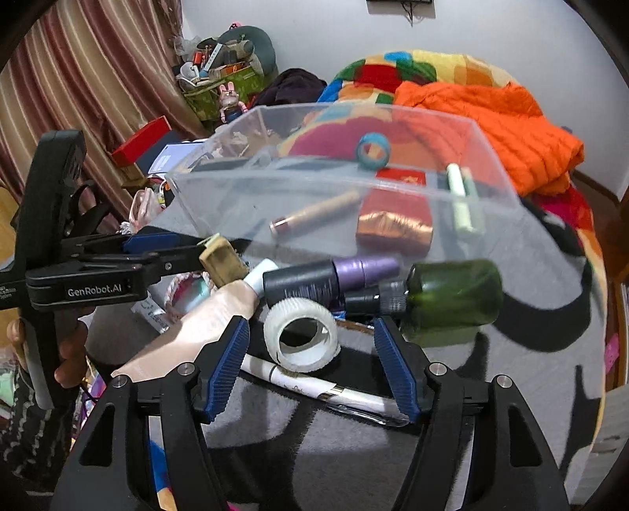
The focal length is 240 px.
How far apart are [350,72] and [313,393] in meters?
0.865

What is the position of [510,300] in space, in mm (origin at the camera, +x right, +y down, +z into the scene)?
(150, 29, 134)

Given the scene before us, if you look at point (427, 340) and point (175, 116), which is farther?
point (175, 116)

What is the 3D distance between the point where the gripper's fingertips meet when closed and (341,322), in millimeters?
27

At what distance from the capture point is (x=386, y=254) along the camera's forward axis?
0.162 m

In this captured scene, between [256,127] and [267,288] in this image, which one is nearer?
[267,288]

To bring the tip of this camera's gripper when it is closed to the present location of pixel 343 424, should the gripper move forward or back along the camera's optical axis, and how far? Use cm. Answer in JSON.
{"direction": "back", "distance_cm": 1.9}

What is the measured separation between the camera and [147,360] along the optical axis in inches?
4.81

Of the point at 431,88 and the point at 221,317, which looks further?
the point at 431,88

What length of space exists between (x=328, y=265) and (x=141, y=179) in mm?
1089

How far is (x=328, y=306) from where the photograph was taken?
144 millimetres

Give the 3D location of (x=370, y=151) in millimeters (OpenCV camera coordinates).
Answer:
(67, -119, 239)

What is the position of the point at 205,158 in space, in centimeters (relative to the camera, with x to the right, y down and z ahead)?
(-9.9, -9.7, 20.2)

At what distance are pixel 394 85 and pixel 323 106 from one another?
1.824 feet

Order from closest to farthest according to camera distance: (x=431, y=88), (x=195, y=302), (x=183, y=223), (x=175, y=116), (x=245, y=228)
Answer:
(x=195, y=302) → (x=245, y=228) → (x=183, y=223) → (x=431, y=88) → (x=175, y=116)

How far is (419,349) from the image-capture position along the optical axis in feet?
0.280

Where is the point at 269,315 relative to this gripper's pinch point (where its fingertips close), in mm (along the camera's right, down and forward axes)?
(-22, -9, -7)

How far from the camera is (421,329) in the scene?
0.393 feet

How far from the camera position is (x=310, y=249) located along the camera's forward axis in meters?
0.190

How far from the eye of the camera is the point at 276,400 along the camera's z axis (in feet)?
0.406

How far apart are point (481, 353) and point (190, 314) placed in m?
0.194

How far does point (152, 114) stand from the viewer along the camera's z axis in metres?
1.247

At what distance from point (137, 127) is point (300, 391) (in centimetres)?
188.9

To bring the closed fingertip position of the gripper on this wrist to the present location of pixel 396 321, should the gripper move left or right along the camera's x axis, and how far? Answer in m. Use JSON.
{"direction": "right", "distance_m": 0.051}

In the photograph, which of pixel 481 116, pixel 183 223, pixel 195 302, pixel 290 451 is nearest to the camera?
pixel 290 451

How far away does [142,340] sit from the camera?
6.30 inches

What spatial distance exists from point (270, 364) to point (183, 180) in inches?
5.87
